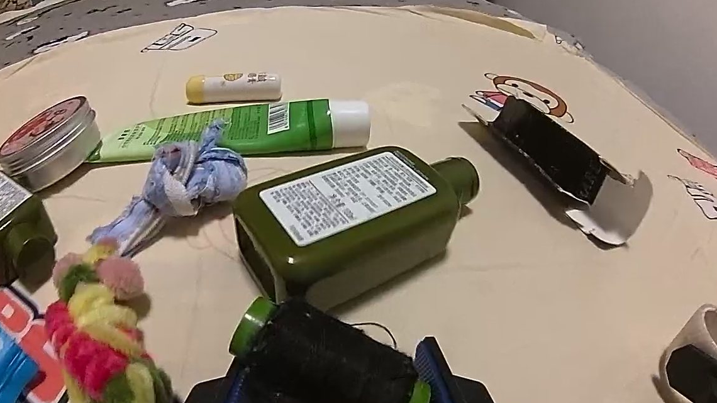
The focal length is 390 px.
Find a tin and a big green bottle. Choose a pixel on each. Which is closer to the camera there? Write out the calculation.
Tin: at (49, 145), depth ≈ 15.5 cm
Big green bottle: at (360, 217), depth ≈ 12.7 cm
Compare the depths: 12.7 < 15.5
Closer to the camera: big green bottle
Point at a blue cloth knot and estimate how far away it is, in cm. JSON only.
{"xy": [194, 175], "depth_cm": 15.2}
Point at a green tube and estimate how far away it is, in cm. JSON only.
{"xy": [239, 129], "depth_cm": 19.8}
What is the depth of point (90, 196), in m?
0.17
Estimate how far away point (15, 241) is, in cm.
11.7
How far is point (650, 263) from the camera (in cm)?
16.4
